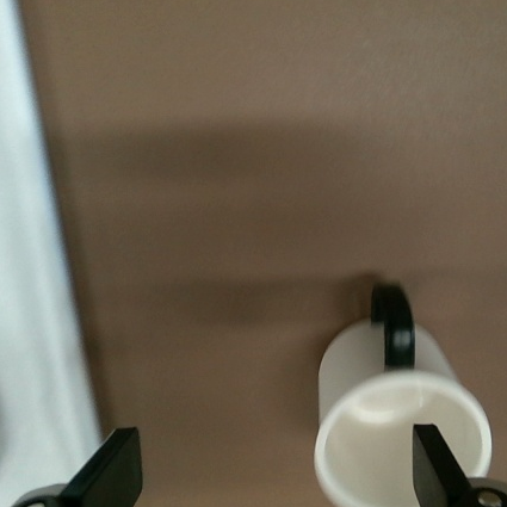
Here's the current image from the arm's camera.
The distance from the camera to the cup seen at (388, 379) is 0.244 meters.
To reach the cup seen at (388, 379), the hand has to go right.
